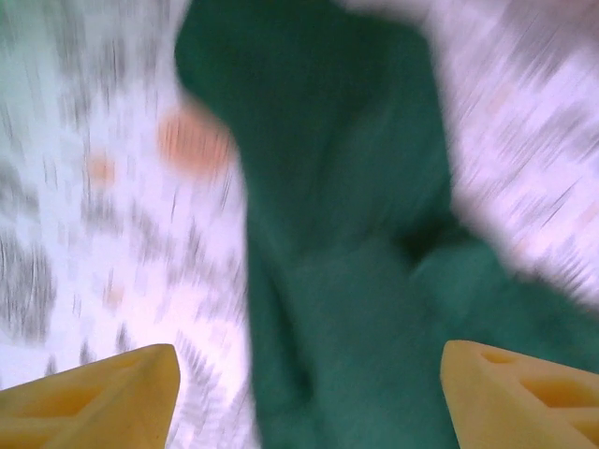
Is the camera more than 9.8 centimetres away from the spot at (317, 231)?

yes

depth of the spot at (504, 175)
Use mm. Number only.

242

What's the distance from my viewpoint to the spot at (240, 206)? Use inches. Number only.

8

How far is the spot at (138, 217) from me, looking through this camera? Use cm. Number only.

20

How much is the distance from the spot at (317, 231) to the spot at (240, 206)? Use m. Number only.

0.05

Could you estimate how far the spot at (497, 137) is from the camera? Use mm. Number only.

240

